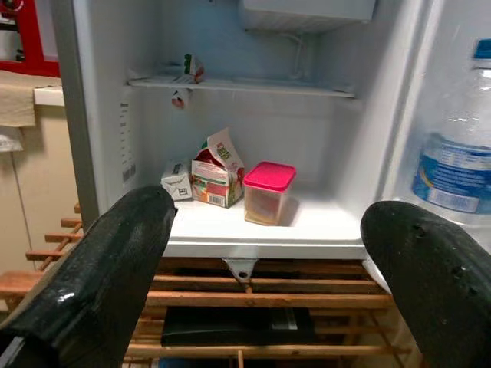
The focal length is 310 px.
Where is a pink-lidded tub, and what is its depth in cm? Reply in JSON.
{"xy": [268, 192], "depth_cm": 43.7}
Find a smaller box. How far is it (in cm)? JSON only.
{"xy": [177, 180], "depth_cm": 48.9}
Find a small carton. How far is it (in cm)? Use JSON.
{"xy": [216, 179], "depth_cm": 47.9}
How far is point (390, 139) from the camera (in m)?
0.366
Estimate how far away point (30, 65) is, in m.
1.007
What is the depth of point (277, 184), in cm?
43.6
